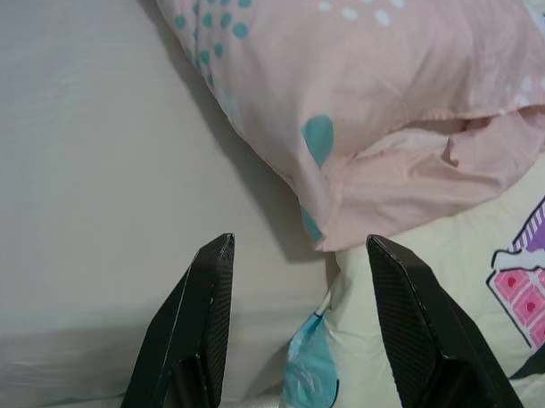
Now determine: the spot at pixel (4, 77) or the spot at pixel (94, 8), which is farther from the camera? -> The spot at pixel (94, 8)
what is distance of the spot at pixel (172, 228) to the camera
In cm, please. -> 33.1 centimeters
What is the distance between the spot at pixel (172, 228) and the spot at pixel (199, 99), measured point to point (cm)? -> 15.9 centimeters
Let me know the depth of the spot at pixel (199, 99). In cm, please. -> 40.4 centimeters
